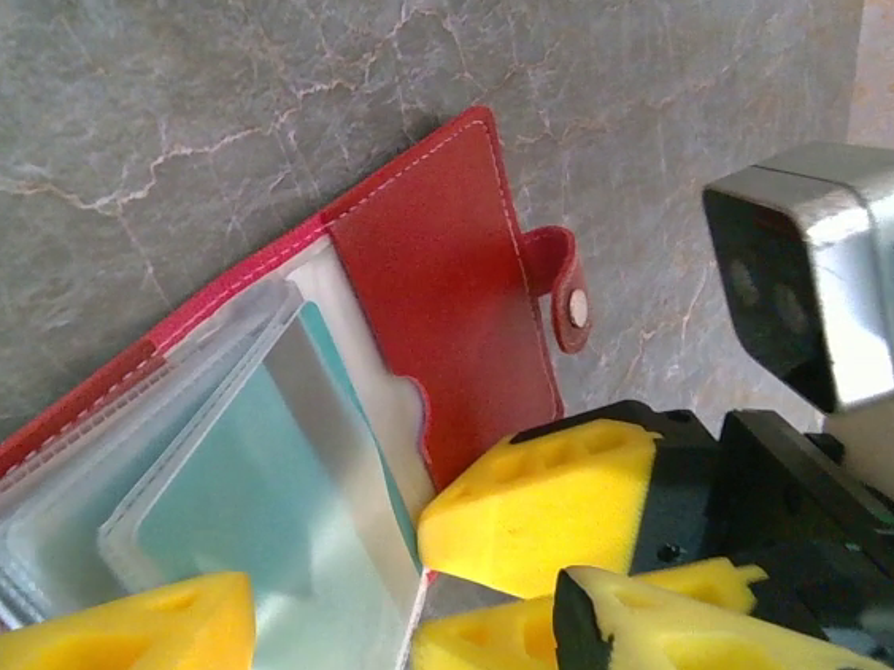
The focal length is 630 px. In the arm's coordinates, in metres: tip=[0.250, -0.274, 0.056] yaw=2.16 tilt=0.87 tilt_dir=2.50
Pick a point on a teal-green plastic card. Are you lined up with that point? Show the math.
Teal-green plastic card: at (246, 496)
Going straight down, the gripper lands at: (267, 537)
Offset right in the image ≈ -0.003 m
Offset up in the image ≈ 0.009 m
Image right, in the arm's axes = (cos(yaw), sin(yaw)) = (cos(2.16), sin(2.16)) = (-0.556, 0.831)
Image up, in the arm's axes = (-sin(yaw), cos(yaw)) = (-0.831, -0.556)
Move = offset right · image right + offset up · image up = -0.003 · (-0.556, 0.831) + 0.009 · (-0.831, -0.556) = (-0.006, -0.007) m
New position = tip + move = (0.250, -0.274) + (-0.006, -0.007) = (0.244, -0.281) m
Length of the move = √((-0.006)² + (-0.007)²) = 0.009 m
Lined up (within 0.02 m)? 0.009 < 0.02, so yes
